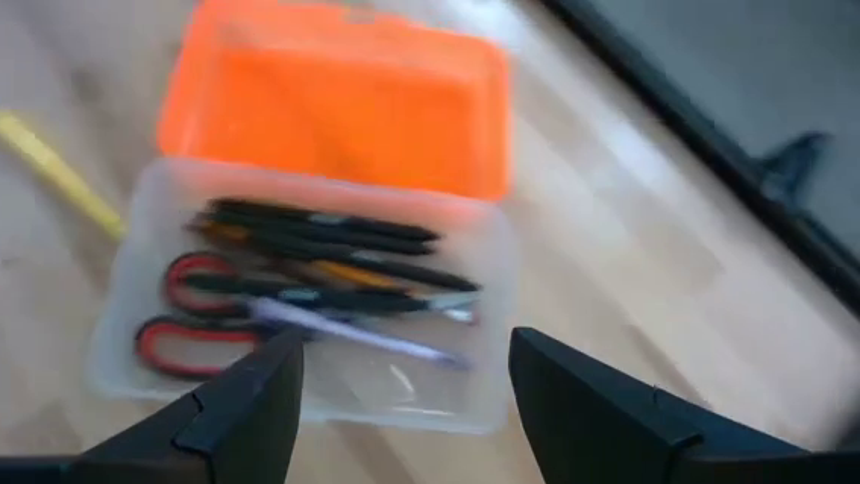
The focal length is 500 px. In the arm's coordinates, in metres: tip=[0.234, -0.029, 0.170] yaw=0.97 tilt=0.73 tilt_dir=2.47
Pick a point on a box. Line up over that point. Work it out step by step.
Box: at (307, 289)
Spot straight below the gripper: (370, 424)
Gap right in the picture ≈ -0.038 m
Gap up in the picture ≈ 0.073 m
Picture right, in the arm's axes = (cos(yaw), sin(yaw)) = (cos(0.97), sin(0.97)) = (0.565, 0.825)
Picture up, in the arm's axes = (-sin(yaw), cos(yaw)) = (-0.825, 0.565)
Move = gap right × picture right + gap up × picture up = -0.038 × (0.565, 0.825) + 0.073 × (-0.825, 0.565) = (-0.082, 0.010) m
Target = tip + move = (0.234, -0.029) + (-0.082, 0.010) = (0.152, -0.019) m
Distance to move = √((-0.082)² + 0.010²) = 0.083 m
Lined up before the move (within 0.02 m)? 0.083 ≥ 0.02, so no
